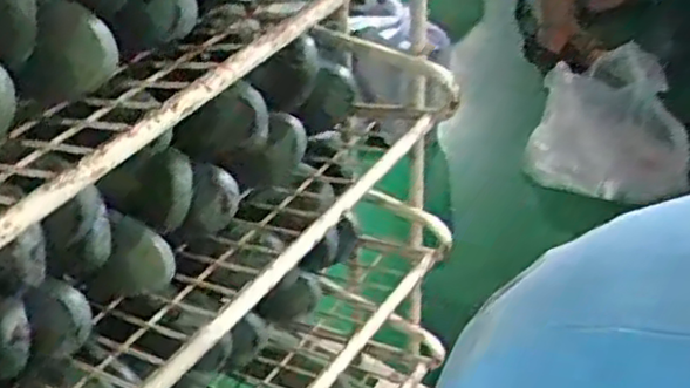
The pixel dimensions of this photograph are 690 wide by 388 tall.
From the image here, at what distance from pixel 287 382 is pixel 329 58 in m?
0.354

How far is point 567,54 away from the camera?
6.706ft

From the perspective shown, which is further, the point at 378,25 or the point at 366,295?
the point at 378,25

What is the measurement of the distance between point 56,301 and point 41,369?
7.3 centimetres

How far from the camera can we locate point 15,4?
534 mm

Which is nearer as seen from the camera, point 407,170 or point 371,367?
point 407,170

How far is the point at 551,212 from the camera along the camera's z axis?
1815 millimetres

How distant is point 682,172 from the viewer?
1816 millimetres

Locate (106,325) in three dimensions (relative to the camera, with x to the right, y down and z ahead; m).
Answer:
(-0.202, 0.111, 0.723)

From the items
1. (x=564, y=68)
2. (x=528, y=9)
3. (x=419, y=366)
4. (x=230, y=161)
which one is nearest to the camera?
(x=230, y=161)

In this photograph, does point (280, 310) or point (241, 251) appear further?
point (280, 310)

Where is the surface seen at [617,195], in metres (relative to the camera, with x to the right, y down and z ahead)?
(0.578, 0.002, 1.831)

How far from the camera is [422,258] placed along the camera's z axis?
1.030 metres

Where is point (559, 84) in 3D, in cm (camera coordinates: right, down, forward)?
(48.6, -24.7, 195.4)

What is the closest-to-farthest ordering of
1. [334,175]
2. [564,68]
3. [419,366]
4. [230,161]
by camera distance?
1. [230,161]
2. [334,175]
3. [419,366]
4. [564,68]

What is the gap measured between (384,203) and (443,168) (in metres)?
1.088

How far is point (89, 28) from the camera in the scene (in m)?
0.582

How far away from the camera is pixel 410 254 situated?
103.7 cm

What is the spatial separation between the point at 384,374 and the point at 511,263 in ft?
2.190

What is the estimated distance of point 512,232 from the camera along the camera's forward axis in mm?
1837

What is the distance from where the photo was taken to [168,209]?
2.511ft

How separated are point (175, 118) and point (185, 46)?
0.115 m

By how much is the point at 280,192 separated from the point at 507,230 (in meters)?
1.045
